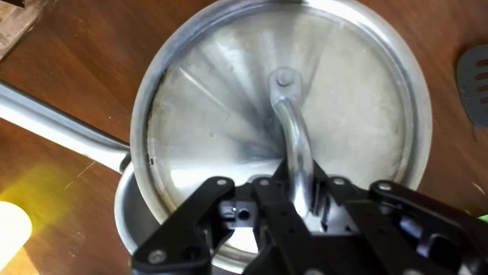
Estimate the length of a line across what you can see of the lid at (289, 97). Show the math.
Actual size ≈ 17.5 cm
Edge pixels: (133, 118), (424, 80)
Apparent size = sqrt((424 - 133)^2 + (118 - 80)^2) = 293 px
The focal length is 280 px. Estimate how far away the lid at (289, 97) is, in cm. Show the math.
Distance = focal length * actual size / apparent size = 280 * 17.5 / 293 = 16.7 cm
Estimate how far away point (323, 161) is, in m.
0.174
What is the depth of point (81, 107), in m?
0.287
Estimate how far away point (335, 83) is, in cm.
16.8
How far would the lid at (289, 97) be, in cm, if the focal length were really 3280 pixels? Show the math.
Distance = focal length * actual size / apparent size = 3280 * 17.5 / 293 = 195.9 cm
